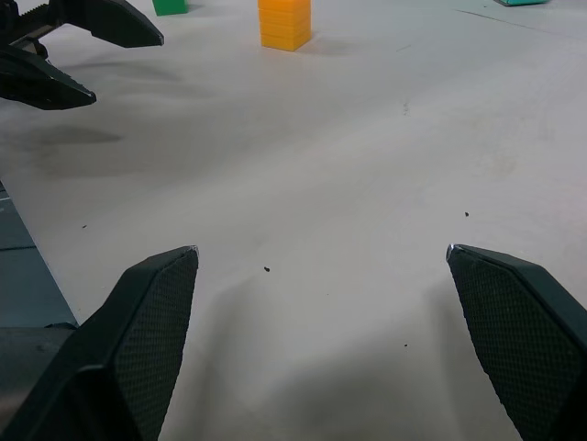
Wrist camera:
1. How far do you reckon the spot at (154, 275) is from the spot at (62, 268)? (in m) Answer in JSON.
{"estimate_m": 0.087}
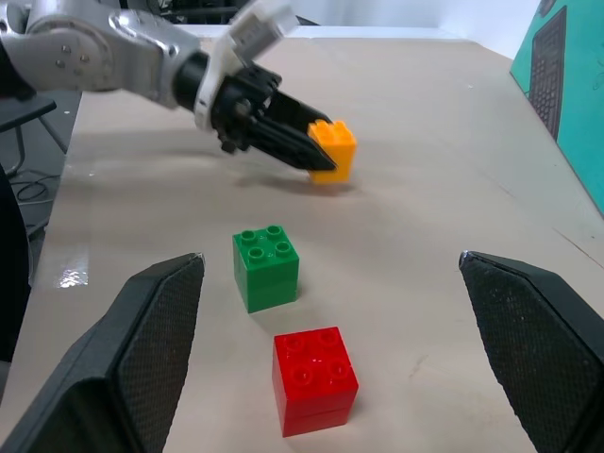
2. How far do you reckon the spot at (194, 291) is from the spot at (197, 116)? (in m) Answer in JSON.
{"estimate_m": 0.212}
